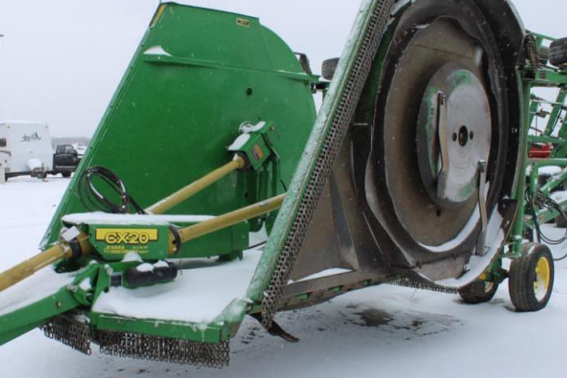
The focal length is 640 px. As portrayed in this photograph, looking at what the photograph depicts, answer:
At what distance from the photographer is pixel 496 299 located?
5.55 metres

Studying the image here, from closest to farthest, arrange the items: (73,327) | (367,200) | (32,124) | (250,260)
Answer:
(73,327), (367,200), (250,260), (32,124)

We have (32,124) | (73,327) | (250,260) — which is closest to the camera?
(73,327)

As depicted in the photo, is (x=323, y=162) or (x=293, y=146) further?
(x=293, y=146)

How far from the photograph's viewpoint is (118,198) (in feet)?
14.8

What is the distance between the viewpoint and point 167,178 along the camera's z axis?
4.69 metres

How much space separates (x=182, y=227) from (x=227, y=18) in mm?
1996

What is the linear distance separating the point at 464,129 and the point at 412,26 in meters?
0.81

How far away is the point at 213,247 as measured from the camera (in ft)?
15.2

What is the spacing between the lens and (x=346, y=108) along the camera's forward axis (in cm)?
343

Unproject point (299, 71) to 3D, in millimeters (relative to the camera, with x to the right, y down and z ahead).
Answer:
(140, -1024, 5637)

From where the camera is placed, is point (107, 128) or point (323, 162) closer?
point (323, 162)

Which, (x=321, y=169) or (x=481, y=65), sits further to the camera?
(x=481, y=65)

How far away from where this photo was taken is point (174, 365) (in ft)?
12.2

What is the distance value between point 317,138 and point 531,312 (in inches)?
112

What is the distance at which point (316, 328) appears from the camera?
458 centimetres

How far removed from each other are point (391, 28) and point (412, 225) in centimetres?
124

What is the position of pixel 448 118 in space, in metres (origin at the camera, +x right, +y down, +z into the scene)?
(1.05, -0.45, 4.21)

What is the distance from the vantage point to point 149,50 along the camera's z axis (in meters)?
4.53

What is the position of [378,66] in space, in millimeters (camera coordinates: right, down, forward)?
(544, -708, 3757)

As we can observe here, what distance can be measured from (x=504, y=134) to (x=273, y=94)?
181 cm

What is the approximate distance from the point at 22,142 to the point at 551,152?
840 inches

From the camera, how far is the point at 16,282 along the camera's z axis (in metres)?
3.08
